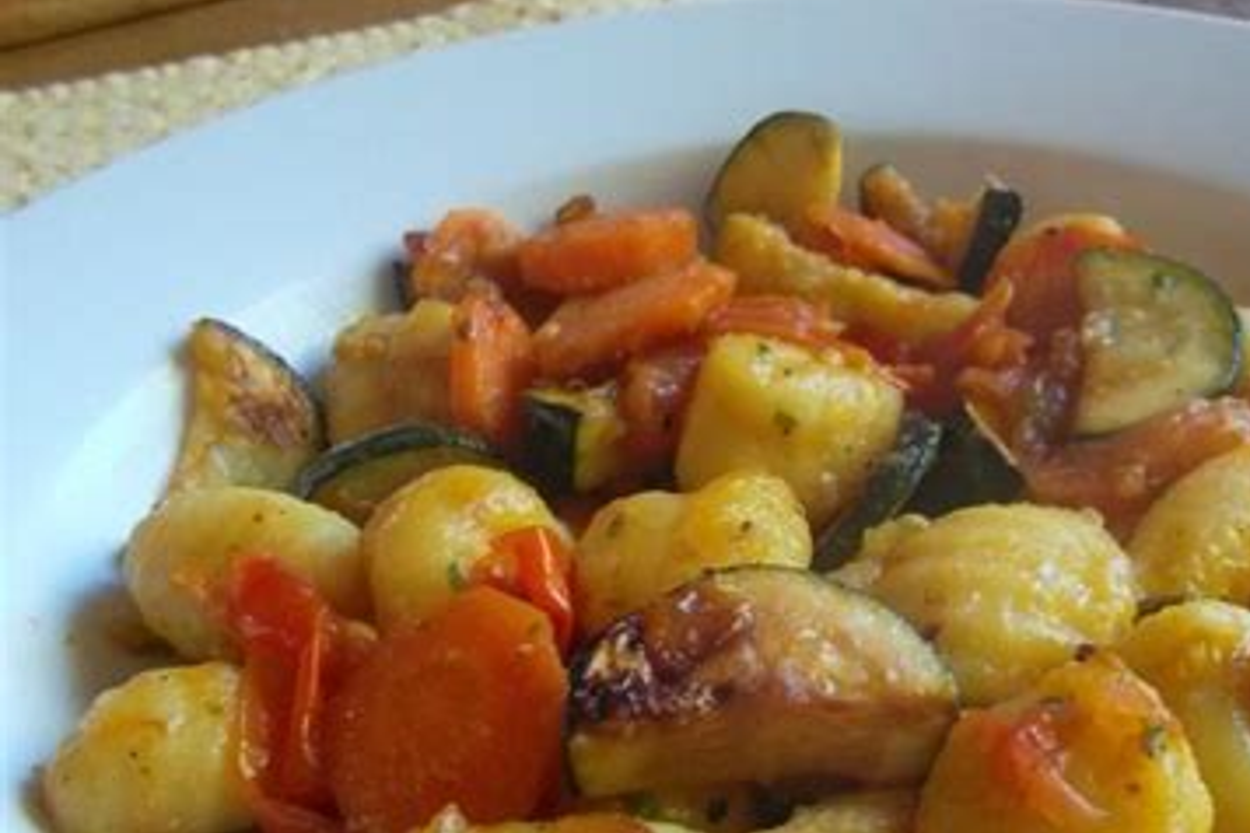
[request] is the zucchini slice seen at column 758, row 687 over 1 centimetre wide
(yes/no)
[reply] yes
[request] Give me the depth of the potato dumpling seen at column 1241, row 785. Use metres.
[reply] around 0.290 metres
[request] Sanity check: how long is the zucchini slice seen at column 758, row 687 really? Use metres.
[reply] around 0.036 metres
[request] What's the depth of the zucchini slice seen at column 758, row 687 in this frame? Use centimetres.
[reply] around 28.6 centimetres
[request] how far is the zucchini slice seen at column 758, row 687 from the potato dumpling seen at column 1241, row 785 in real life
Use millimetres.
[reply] around 48 millimetres
